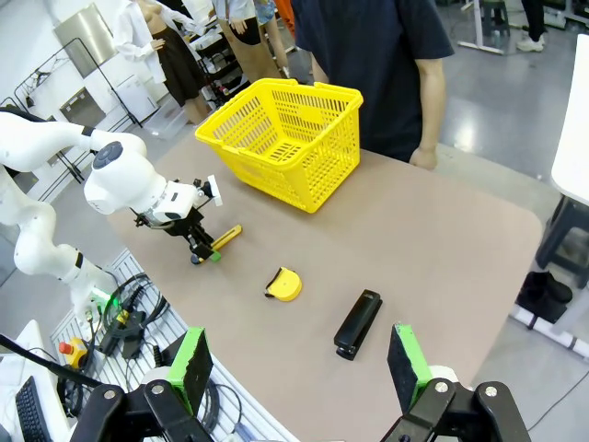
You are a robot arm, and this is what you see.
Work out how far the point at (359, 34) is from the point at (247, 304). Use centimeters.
69 centimeters

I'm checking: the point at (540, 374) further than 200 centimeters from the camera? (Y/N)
N

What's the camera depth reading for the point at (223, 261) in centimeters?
75 centimeters

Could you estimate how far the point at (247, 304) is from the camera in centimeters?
65 centimeters

